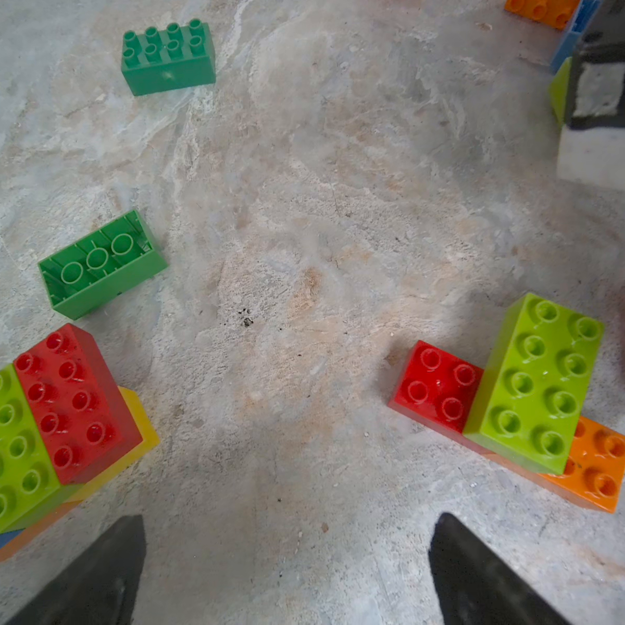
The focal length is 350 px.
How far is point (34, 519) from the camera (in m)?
0.15
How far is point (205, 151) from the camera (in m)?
0.24
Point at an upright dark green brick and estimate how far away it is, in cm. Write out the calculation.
Pixel: (167, 56)
Endpoints: (121, 66), (213, 49)
Span in the image = √((213 - 121)² + (66 - 49)²) = 94 px
Actual span ≈ 6.4 cm
Distance = focal length · actual span / span in the image = 350 · 6.4 / 94 = 23.8 cm
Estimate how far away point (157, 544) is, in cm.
17.0
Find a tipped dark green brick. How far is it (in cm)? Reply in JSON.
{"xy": [101, 262], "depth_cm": 20.6}
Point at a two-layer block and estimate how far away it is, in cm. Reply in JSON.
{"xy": [18, 438], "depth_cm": 15.1}
